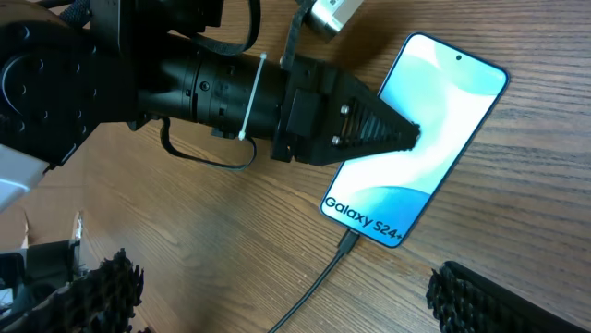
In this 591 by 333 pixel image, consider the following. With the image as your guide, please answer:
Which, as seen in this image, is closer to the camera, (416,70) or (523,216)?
(523,216)

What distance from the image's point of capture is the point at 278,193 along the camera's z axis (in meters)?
0.343

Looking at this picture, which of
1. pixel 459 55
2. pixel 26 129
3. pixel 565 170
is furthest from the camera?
pixel 459 55

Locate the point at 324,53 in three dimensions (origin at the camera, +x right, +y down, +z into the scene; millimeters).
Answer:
(32, -113, 302)

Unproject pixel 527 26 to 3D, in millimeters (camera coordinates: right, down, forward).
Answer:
(158, -93, 200)

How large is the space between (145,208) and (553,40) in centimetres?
59.3

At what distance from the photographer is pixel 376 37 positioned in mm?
268

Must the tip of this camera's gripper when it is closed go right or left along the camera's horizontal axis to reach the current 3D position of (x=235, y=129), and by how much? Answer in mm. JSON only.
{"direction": "left", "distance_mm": 39}

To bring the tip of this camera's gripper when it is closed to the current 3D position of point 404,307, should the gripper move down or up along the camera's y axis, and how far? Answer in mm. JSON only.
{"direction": "down", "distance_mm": 86}

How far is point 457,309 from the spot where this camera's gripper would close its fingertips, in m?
0.049

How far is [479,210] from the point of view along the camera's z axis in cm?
21.9

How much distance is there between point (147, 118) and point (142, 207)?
0.421 meters

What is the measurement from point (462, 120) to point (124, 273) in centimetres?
22.5

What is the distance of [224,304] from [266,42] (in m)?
0.345

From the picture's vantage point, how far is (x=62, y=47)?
13.4cm

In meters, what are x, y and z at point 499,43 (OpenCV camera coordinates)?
(0.146, -0.086, 0.210)

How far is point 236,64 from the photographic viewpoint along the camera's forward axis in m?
0.188

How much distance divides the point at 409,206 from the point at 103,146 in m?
0.692

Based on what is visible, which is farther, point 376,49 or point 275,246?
point 275,246

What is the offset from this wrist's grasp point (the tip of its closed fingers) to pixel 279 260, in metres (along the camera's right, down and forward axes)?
(-0.016, 0.074, 0.248)

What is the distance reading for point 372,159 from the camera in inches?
10.26

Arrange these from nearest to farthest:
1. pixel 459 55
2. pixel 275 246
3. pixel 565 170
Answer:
pixel 565 170
pixel 459 55
pixel 275 246

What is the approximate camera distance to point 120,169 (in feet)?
2.053

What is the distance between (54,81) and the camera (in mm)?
136

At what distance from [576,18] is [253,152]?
0.297 m

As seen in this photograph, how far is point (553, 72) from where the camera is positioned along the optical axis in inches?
7.56

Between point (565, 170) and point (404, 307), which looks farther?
point (404, 307)
